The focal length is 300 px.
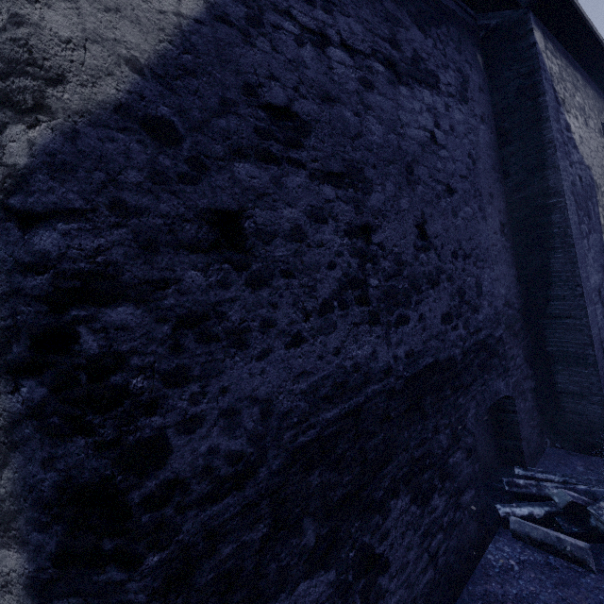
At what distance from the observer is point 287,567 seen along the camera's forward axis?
6.50 ft

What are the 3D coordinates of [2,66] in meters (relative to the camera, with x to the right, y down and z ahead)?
(-1.48, -1.16, 1.49)

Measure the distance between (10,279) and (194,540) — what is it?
1688 millimetres

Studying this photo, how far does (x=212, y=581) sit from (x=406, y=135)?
13.7 feet

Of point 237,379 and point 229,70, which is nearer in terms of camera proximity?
point 237,379

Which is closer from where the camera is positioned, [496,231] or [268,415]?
[268,415]

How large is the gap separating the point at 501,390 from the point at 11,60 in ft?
18.4

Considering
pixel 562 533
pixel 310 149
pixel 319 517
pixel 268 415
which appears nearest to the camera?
pixel 268 415

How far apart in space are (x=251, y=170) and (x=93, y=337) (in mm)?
1454

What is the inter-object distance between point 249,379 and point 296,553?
122 centimetres

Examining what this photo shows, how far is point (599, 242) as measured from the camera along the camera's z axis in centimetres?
550

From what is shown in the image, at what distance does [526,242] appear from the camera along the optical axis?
4.98m

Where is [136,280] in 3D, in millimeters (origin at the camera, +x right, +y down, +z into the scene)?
(-905, -116, 1650)

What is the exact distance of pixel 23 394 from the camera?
154 cm

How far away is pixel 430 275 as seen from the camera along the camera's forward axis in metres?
3.36

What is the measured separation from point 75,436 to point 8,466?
41 centimetres

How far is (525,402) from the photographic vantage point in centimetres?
477

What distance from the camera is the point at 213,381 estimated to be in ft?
6.02

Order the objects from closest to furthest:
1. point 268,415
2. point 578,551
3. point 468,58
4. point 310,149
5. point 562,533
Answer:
point 268,415 → point 310,149 → point 578,551 → point 562,533 → point 468,58

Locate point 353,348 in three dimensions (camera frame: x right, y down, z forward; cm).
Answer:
(43, 39, 254)

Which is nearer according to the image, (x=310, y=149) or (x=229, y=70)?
(x=229, y=70)

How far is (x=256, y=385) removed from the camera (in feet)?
6.54

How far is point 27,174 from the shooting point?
58.9 inches
